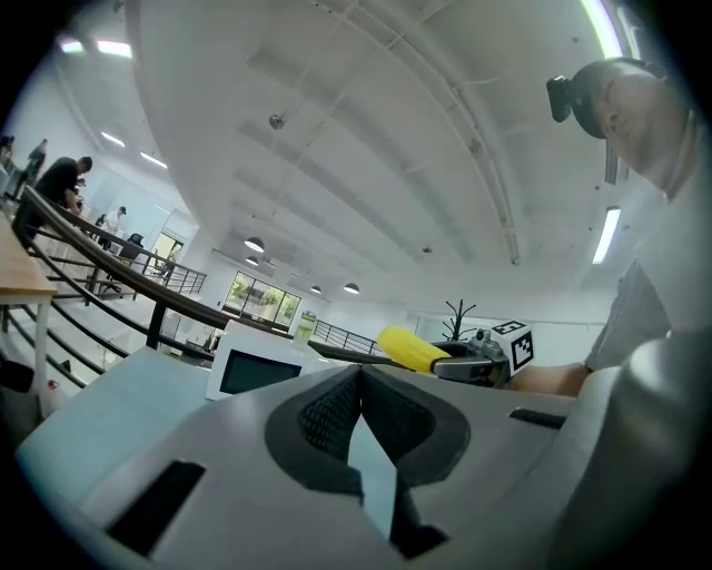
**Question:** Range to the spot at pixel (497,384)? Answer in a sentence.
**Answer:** I'd estimate 19 cm.

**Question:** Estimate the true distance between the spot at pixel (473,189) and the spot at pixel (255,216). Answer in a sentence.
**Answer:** The distance is about 550 cm.

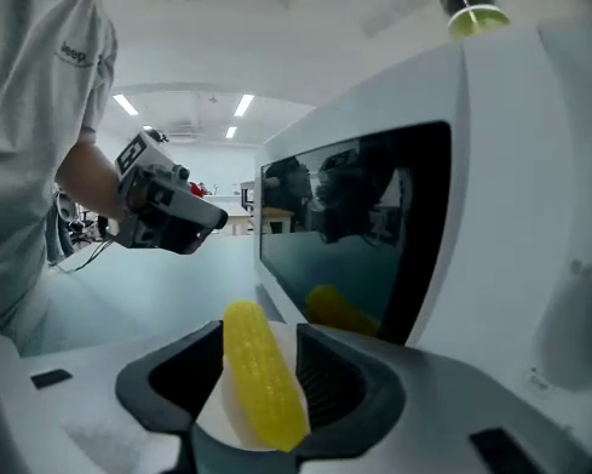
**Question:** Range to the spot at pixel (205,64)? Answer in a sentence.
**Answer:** I'd estimate 146 cm.

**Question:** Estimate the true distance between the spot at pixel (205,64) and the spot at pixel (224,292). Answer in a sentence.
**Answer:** The distance is about 259 cm.

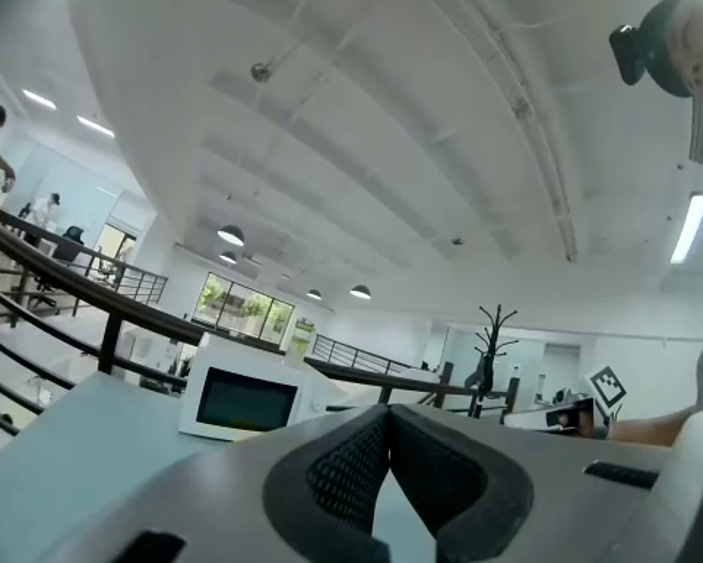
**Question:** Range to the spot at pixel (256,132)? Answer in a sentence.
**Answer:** I'd estimate 308 cm.

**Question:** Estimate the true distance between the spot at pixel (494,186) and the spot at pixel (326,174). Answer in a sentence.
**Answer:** The distance is about 267 cm.

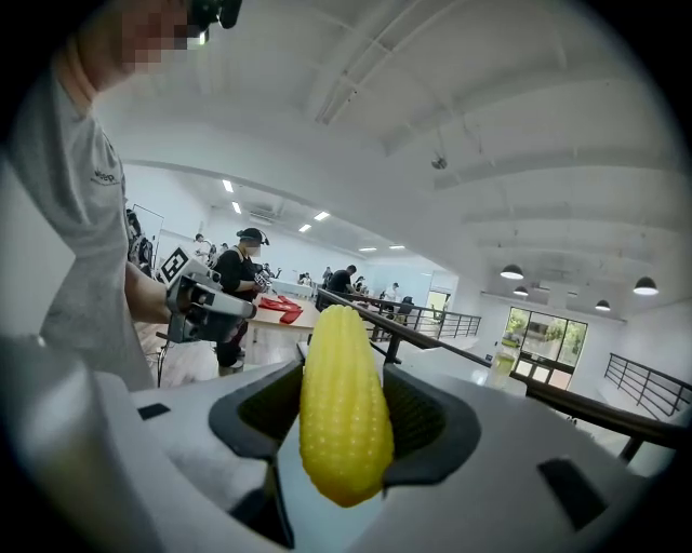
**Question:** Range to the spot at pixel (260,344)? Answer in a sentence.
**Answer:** I'd estimate 217 cm.

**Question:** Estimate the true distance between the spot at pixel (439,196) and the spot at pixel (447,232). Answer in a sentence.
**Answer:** The distance is about 95 cm.

